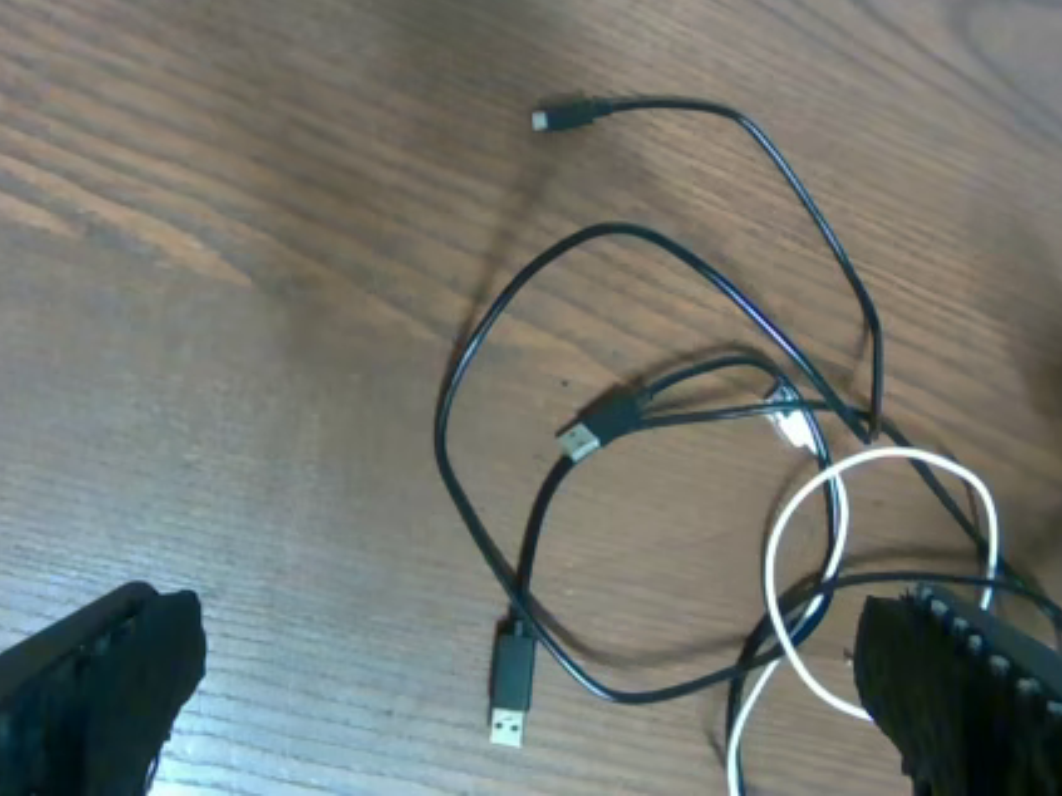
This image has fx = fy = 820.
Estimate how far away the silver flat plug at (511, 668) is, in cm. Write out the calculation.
Physical size: about 4.7 cm
Opposite edges: (504, 743), (517, 618)
Size in the image = sqrt((517 - 504)^2 + (743 - 618)^2) = 126 px
Distance = focal length * physical size / size in the image = 820 * 4.7 / 126 = 30.6 cm
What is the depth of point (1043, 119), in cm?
44.0
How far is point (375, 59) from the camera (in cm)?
32.5
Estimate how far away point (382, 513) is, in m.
0.305
